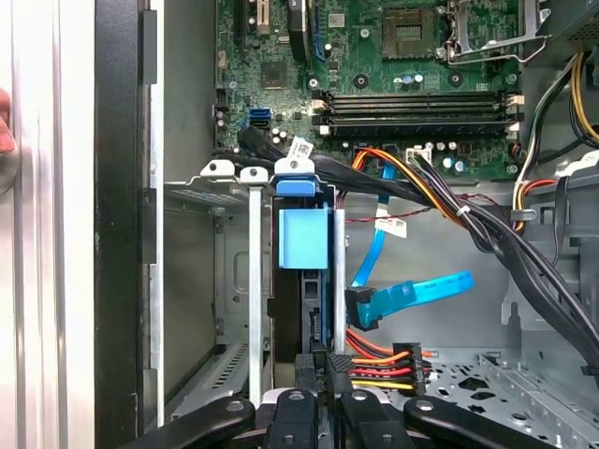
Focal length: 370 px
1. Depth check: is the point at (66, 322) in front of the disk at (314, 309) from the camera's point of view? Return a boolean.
false
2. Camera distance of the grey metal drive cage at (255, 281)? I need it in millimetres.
167 mm
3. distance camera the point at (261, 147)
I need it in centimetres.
24.8 cm
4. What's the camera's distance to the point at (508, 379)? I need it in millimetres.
250 mm
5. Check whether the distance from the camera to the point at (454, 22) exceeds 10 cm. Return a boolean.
true
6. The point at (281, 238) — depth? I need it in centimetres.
16.2 cm
